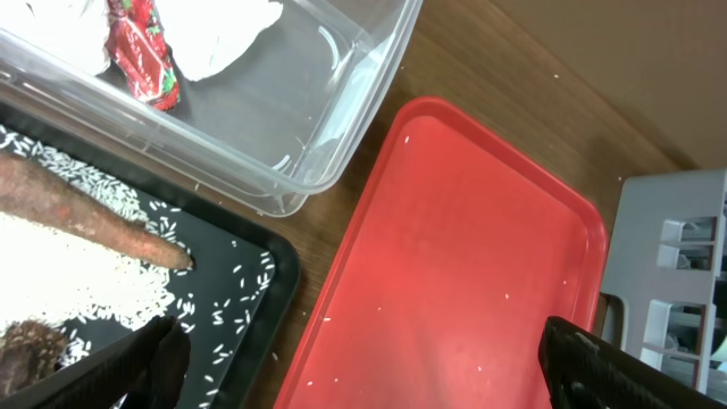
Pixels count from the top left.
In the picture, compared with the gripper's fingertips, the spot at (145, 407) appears lower.
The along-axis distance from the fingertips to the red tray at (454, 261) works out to 9 inches.
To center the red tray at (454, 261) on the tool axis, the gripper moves 3 inches to the right and 5 inches down.
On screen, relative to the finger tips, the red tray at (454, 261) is higher.
